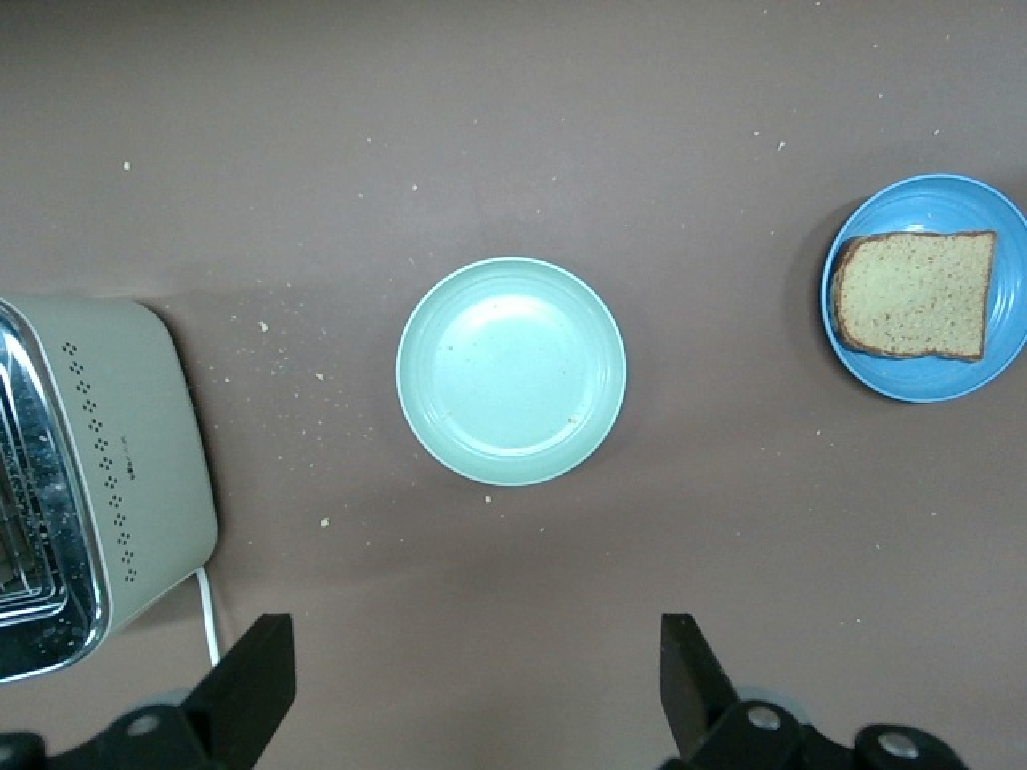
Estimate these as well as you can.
(1) How much distance separates the camera from the toaster seen at <108, 520>?
1: 63 cm
2: 40 cm
Solution: 2
(2) How much is the width of the bread slice seen at <907, 289>?
1: 30 cm
2: 14 cm
Solution: 2
(3) Give me the depth of the bread slice seen at <907, 289>.
1: 165 cm
2: 287 cm
3: 94 cm
4: 54 cm
Solution: 4
(4) Distance of the blue plate seen at <936, 201> from the lens?
1: 55 cm
2: 38 cm
3: 80 cm
Solution: 1
